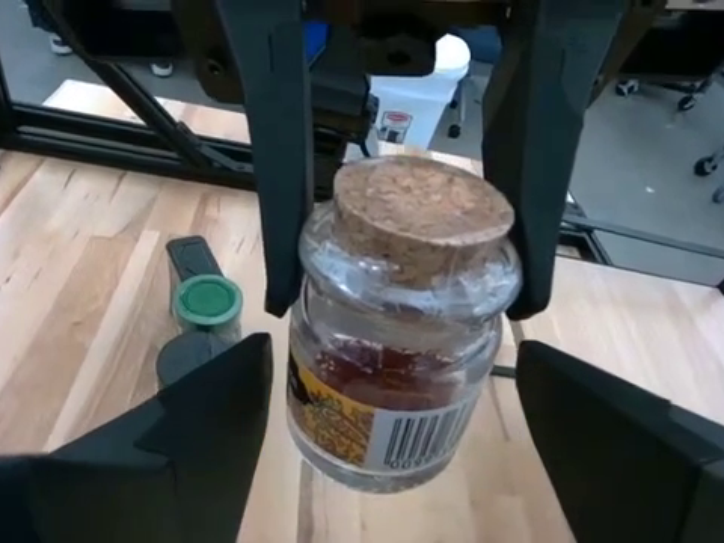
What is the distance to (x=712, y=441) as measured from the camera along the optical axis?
0.064 meters

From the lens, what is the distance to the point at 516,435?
0.433 meters

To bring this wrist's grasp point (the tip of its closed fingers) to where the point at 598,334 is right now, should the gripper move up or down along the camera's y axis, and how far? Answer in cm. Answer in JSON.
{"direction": "down", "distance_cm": 2.3}

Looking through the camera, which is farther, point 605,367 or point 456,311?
point 605,367

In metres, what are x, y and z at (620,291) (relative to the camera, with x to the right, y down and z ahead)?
(0.195, 0.015, 0.369)

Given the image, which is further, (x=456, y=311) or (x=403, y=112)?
(x=403, y=112)

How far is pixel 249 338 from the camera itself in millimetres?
102

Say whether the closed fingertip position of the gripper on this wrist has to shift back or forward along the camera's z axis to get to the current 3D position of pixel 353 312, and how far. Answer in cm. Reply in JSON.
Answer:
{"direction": "back", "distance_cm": 3.1}

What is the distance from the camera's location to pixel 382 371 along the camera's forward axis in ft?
0.266

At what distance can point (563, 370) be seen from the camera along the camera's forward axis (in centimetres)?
8.9

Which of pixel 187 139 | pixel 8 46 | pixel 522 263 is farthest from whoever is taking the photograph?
pixel 8 46

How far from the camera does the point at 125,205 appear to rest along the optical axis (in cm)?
52.4

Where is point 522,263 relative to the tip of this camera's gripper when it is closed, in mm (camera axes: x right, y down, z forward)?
(21, -21, -19)

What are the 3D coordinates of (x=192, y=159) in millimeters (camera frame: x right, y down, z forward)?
(-198, -131, 566)

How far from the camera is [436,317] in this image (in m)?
0.075

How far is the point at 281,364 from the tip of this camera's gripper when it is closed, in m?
0.333

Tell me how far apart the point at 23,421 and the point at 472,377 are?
1.229 feet

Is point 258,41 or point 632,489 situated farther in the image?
point 258,41

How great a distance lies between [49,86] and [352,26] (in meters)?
2.378

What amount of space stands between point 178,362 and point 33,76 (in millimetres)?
2348

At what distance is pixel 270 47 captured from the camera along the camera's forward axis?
0.308 feet

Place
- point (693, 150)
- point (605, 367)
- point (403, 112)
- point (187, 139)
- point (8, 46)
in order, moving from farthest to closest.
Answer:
point (693, 150)
point (8, 46)
point (403, 112)
point (187, 139)
point (605, 367)

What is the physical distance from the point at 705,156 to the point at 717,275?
1.452 m

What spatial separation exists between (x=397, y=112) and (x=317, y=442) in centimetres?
169.9

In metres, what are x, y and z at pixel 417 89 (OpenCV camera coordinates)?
(0.181, -0.599, 1.615)

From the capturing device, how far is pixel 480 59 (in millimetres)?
2404

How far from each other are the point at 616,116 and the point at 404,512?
3731mm
